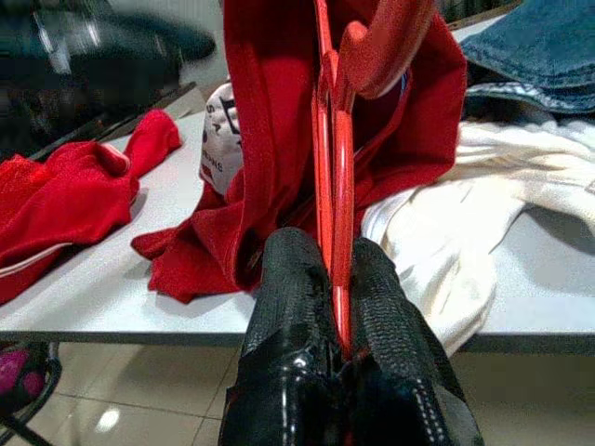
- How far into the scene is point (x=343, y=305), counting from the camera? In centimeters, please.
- I'd say 7.1 cm.
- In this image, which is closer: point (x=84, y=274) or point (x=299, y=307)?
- Point (x=299, y=307) sits closer.
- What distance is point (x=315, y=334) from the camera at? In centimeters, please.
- About 5.8 cm.
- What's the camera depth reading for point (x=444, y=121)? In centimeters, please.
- Its depth is about 23.4 cm.
